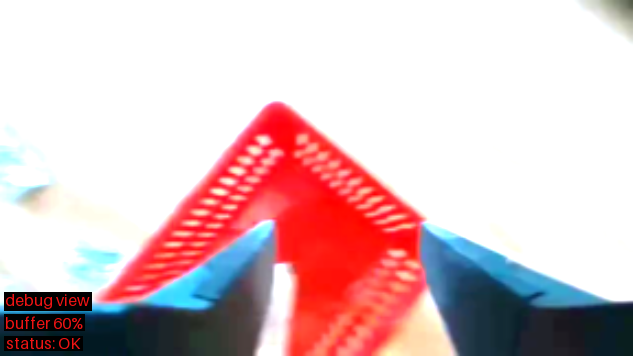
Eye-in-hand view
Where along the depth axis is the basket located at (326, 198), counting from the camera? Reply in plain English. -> The distance from the camera to the basket located at (326, 198) comes out to 0.20 metres.
